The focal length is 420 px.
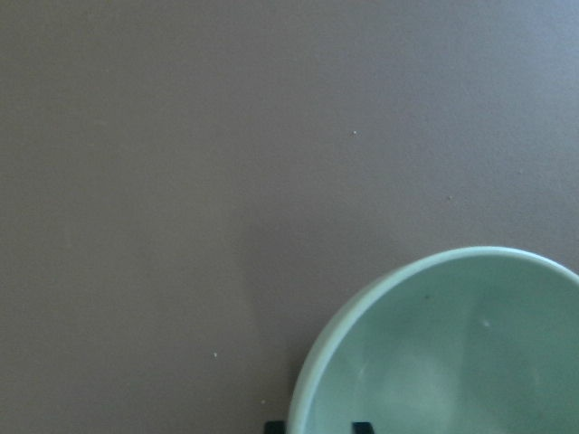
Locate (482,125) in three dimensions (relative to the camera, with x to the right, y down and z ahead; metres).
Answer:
(0.093, -0.046, 0.203)

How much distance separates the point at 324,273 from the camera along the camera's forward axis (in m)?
0.182

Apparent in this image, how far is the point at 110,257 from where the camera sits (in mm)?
164

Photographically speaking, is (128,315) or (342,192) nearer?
(128,315)

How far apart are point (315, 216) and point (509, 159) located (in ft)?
0.337

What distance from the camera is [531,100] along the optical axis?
8.28 inches

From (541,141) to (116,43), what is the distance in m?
0.203

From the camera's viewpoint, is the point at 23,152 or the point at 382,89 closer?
the point at 23,152

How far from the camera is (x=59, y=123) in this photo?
6.45 inches

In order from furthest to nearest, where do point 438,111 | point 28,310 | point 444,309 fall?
point 438,111
point 444,309
point 28,310

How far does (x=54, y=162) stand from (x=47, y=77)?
0.034 metres

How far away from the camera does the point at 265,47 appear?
18.3cm

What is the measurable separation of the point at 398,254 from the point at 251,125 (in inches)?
3.41

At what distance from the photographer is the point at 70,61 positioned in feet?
0.545

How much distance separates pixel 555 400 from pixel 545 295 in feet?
0.158

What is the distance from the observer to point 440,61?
201 millimetres

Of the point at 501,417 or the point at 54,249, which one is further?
the point at 501,417

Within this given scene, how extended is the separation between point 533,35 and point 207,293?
0.205 metres

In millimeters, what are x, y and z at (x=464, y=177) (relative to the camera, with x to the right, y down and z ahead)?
(83, -20, 199)

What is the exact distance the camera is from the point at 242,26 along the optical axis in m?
0.182

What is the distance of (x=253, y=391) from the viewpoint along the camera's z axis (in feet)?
0.565

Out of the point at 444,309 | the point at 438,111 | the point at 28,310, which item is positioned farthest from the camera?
the point at 438,111

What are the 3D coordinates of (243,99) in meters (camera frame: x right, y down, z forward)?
(-0.020, -0.052, 0.180)
